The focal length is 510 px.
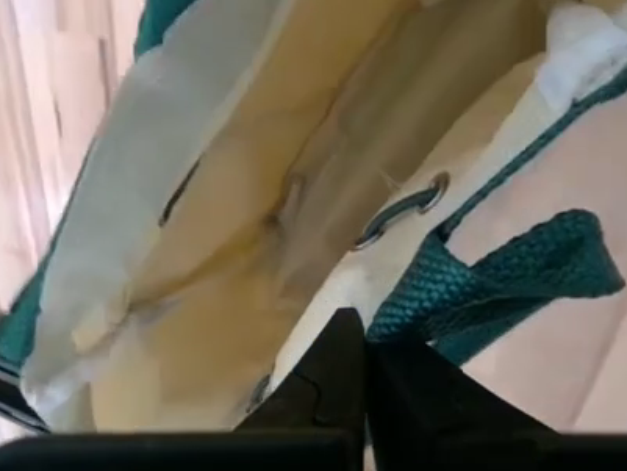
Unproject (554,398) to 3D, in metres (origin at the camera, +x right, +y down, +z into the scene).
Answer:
(0.123, 0.083, 0.253)

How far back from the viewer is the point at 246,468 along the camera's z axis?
34 millimetres

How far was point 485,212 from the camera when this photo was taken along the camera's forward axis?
0.753 feet

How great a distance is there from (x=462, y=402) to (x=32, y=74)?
320 mm

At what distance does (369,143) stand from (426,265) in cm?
13.5

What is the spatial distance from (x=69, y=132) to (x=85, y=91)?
30 mm

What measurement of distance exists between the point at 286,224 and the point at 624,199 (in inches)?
5.60

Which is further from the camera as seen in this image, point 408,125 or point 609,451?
point 408,125

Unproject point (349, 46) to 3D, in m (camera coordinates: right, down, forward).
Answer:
(0.014, -0.075, 0.201)

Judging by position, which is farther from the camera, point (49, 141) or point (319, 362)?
point (49, 141)

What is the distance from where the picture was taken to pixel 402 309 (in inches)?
3.52

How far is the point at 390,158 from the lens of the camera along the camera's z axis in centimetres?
21.8

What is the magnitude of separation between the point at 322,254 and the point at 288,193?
0.032m

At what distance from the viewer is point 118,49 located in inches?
10.60

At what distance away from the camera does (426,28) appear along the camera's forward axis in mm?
202

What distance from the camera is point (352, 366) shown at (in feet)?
0.251

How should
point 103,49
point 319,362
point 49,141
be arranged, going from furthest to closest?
point 49,141 → point 103,49 → point 319,362

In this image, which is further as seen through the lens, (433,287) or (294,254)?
(294,254)

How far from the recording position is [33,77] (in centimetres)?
29.9

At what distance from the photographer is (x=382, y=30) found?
20.4cm

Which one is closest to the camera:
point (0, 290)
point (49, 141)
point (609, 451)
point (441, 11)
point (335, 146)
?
point (609, 451)

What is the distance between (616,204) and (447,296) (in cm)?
15.8

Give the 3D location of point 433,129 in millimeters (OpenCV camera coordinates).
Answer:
(50, -44, 211)
